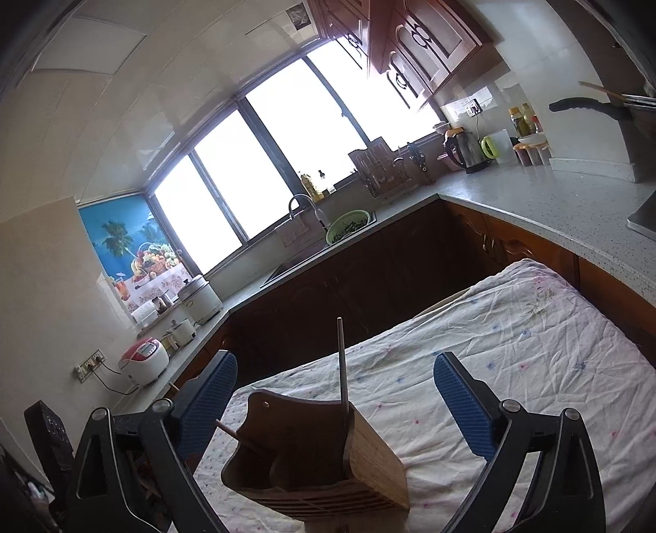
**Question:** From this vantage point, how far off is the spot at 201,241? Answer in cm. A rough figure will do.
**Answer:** It's roughly 216 cm from the lens.

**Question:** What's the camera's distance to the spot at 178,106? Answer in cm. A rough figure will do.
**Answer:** About 124 cm.

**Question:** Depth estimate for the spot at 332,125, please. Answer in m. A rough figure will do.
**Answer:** About 1.67 m.

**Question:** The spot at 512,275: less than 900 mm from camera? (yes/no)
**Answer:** yes

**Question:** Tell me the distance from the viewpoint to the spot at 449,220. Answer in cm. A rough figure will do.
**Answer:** Looks like 112 cm.

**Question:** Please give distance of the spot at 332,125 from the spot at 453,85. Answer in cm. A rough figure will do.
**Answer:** Approximately 103 cm.

